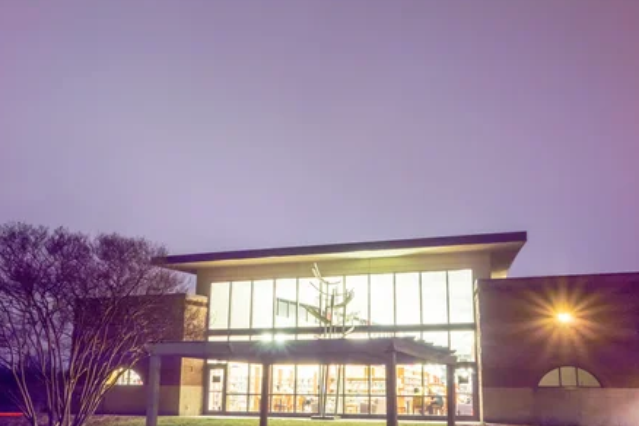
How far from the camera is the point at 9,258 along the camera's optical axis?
1778 cm

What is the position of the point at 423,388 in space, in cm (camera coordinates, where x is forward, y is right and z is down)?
(2624, 412, 695)

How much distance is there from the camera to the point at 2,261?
17892mm

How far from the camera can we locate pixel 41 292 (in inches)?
706

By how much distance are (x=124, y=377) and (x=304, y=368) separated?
803 centimetres

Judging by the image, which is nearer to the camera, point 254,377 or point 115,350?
point 115,350

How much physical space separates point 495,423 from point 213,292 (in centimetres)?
1398

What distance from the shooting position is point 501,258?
28456mm

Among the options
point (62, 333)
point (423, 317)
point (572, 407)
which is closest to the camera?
point (62, 333)

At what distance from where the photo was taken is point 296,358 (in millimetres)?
12628

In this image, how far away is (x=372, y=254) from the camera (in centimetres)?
2776

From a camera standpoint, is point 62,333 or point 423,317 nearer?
point 62,333

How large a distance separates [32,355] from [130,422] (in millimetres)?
6577

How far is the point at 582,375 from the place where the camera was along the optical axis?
23.2 m

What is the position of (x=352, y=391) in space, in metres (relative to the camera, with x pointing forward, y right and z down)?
(27.19, 1.34, 7.32)

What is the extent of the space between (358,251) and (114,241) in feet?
35.7

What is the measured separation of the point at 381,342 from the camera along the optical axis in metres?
10.6

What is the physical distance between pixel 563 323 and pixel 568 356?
1180 mm

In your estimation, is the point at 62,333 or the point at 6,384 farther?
the point at 6,384

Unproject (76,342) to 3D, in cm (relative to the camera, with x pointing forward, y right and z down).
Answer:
(1915, -695, 371)

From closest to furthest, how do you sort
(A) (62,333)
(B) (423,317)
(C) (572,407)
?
(A) (62,333) < (C) (572,407) < (B) (423,317)

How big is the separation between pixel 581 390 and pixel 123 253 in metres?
15.9

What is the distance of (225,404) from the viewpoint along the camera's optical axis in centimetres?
2906
